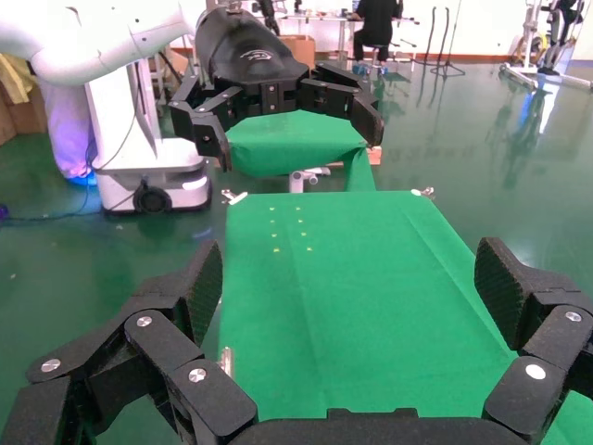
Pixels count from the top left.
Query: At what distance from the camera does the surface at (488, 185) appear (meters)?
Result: 2.37m
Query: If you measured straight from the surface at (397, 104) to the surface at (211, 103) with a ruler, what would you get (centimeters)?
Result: 367cm
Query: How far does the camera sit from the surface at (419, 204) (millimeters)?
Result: 1061mm
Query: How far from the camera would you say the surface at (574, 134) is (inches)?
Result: 118in
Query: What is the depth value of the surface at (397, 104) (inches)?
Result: 145in
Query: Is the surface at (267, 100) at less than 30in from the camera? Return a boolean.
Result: true
